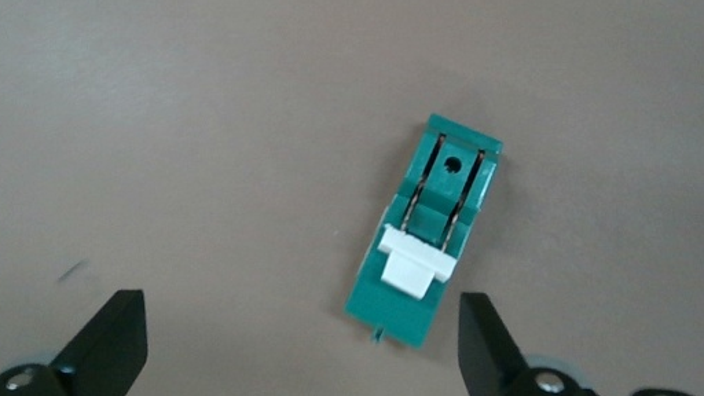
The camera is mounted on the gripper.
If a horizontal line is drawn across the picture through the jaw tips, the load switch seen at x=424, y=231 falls above it.
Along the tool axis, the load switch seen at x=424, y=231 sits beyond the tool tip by 0.106m.
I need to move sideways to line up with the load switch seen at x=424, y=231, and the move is 0.055m to the right.
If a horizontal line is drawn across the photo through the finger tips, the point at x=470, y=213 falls above it.
